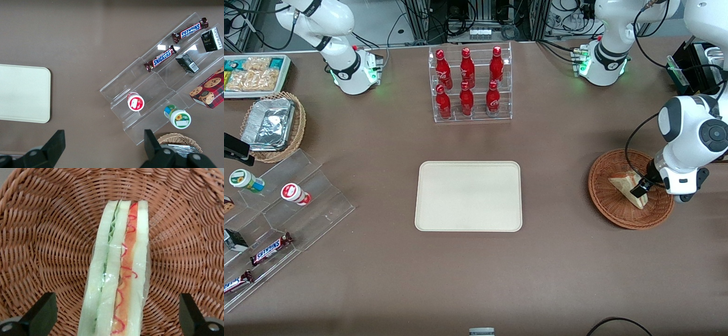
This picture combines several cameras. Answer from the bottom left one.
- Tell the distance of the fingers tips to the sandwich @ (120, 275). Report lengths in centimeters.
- approx. 1.9 cm
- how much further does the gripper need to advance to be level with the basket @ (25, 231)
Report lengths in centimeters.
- approx. 9.6 cm
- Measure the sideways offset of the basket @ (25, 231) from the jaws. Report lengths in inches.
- 4.7 in to the left
